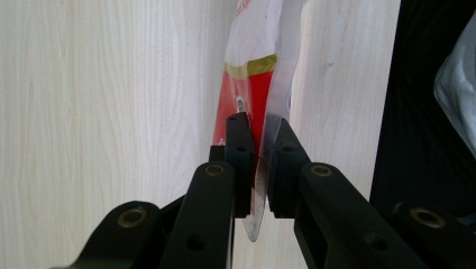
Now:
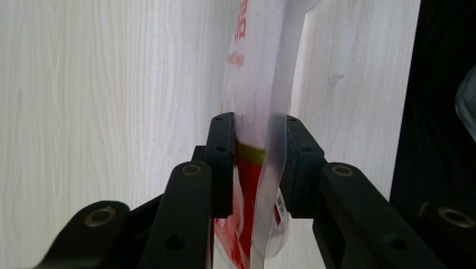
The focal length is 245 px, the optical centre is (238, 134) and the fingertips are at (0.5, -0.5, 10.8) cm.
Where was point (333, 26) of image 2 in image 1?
[324, 18]
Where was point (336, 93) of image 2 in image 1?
[326, 80]
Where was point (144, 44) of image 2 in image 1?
[149, 36]
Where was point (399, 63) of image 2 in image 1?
[382, 52]
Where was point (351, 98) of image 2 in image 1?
[340, 83]
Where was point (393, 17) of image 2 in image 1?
[377, 10]
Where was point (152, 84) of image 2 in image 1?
[157, 74]
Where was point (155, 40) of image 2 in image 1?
[160, 32]
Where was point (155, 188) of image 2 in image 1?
[161, 187]
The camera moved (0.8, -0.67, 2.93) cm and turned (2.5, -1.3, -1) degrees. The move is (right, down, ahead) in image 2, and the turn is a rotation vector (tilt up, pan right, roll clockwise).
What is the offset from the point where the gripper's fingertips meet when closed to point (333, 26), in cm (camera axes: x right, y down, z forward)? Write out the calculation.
In image 1: (324, 18)
Lens distortion: small
Corrected for the turn = (324, 18) rotated by (-2.5, 1.3, 1) degrees = (330, 31)
Shift in y = 31 - 26 = 5 px, too small to triangulate
Depth by eye: about 25.9 cm
Right of the camera: about 10.3 cm
Down from the camera: about -11.6 cm
From the fingertips = (right, down, depth) - fingertips = (10.3, -11.6, 25.9) - (0.5, -0.5, 10.8) = (9.8, -11.1, 15.1) cm
If I closed now, would that point be between the fingertips? no
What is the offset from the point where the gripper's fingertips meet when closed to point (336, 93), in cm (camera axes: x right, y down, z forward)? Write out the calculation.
In image 1: (326, 80)
Lens distortion: small
Corrected for the turn = (326, 80) rotated by (-2.5, 1.3, 1) degrees = (332, 92)
Shift in x = 332 - 336 = -4 px, too small to triangulate
Depth by eye: about 26.4 cm
Right of the camera: about 10.7 cm
Down from the camera: about -4.5 cm
From the fingertips = (right, down, depth) - fingertips = (10.7, -4.5, 26.4) - (0.5, -0.5, 10.8) = (10.2, -4.0, 15.6) cm
If I closed now, would that point be between the fingertips? no
